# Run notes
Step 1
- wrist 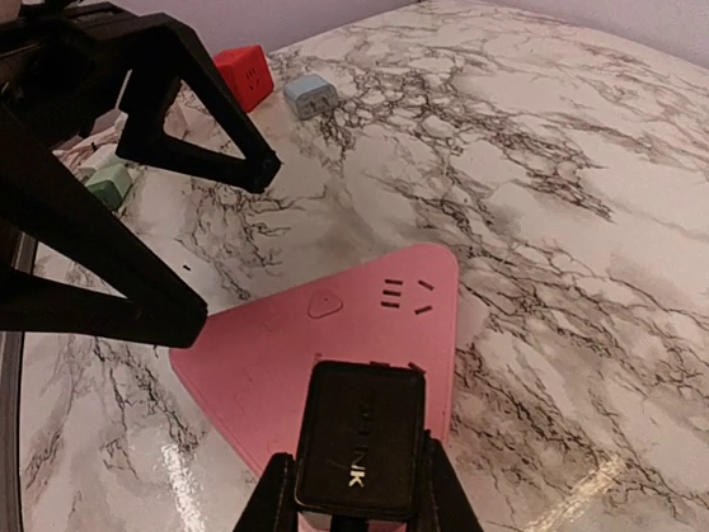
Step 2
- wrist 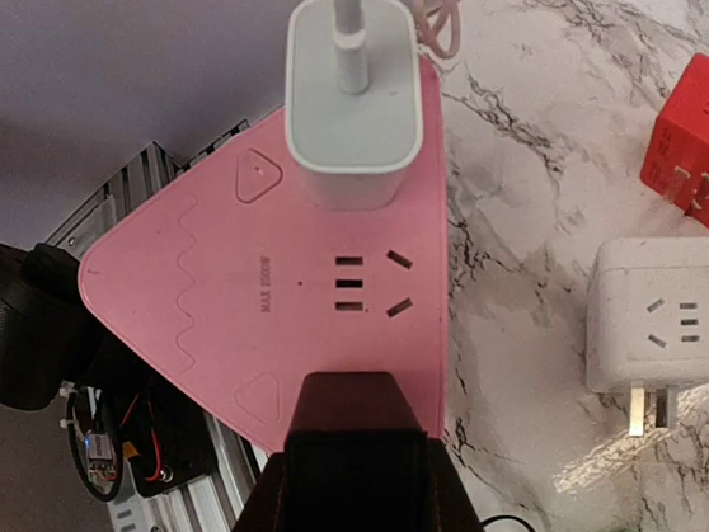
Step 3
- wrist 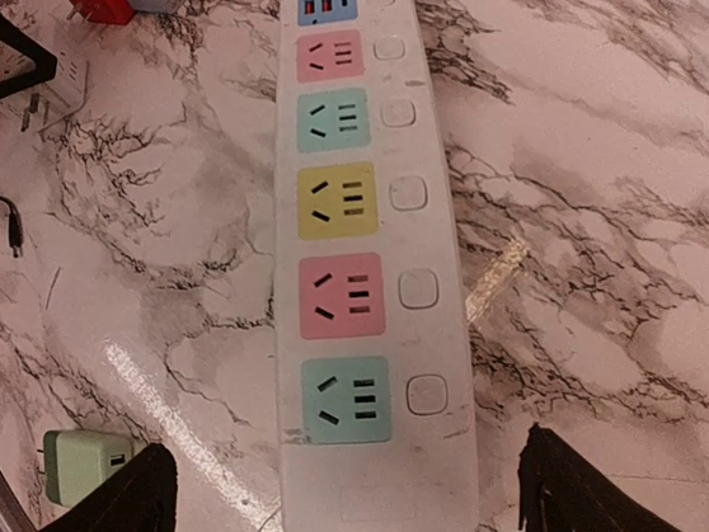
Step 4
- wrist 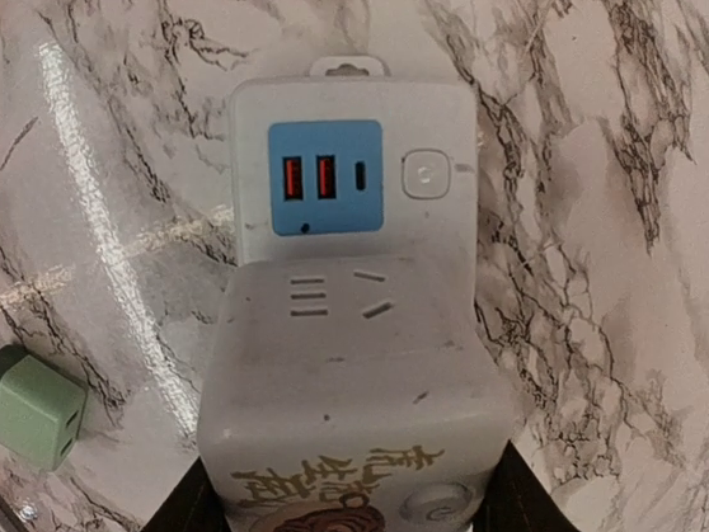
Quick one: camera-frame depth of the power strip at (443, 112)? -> approximately 12.8 cm
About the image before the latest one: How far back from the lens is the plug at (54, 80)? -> approximately 22.8 cm
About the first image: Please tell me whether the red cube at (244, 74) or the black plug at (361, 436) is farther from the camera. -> the red cube
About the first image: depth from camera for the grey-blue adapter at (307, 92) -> approximately 38.5 cm
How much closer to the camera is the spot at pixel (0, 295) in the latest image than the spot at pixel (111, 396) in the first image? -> 6.9 cm
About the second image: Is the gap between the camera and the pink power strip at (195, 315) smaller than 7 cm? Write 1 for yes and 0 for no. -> 0
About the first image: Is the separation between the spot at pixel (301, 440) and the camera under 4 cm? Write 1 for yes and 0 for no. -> 0
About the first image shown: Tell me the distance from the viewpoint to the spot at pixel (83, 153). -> approximately 49.9 cm
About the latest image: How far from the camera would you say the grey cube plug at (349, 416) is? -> approximately 6.6 cm
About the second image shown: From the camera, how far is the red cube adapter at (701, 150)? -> approximately 15.3 cm
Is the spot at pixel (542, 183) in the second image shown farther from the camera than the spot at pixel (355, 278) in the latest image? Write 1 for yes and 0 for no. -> 1
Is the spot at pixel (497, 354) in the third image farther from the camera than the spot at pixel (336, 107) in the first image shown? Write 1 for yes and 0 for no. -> 0
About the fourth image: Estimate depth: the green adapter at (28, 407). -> approximately 13.5 cm
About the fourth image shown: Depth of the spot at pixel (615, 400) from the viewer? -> approximately 20.8 cm
